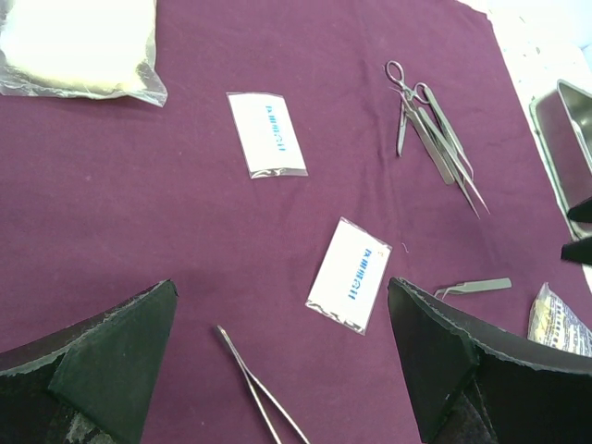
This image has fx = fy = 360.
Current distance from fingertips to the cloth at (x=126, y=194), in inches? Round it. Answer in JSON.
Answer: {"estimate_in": 5}
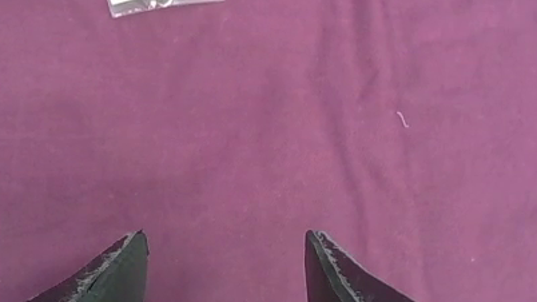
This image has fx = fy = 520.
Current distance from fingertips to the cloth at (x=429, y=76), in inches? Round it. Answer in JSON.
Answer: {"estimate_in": 6}
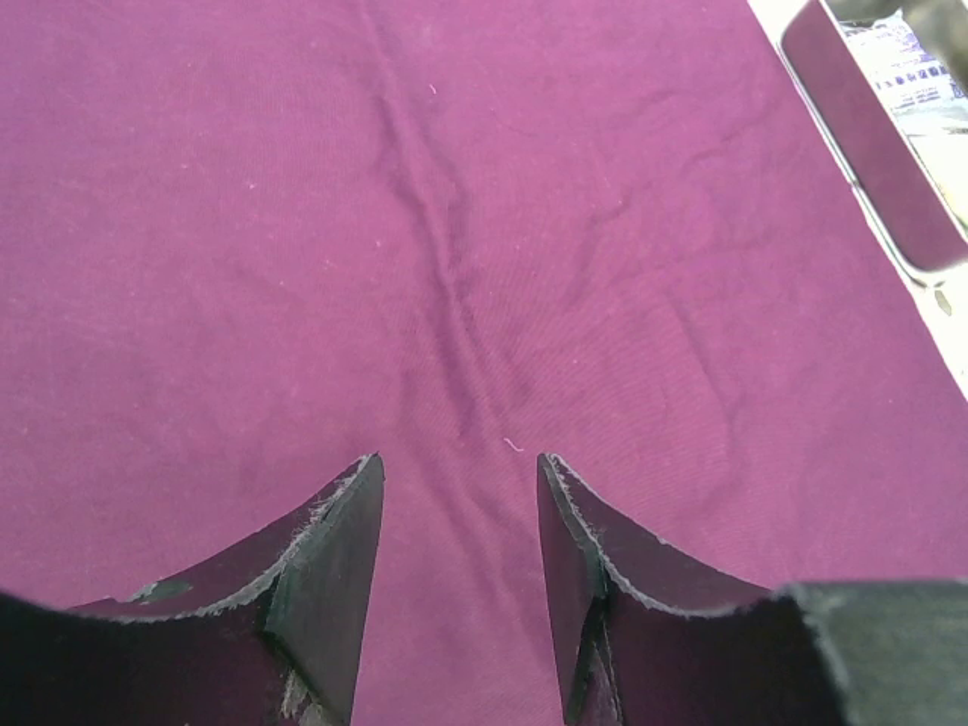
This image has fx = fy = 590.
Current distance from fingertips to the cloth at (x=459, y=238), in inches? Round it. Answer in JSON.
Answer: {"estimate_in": 7}
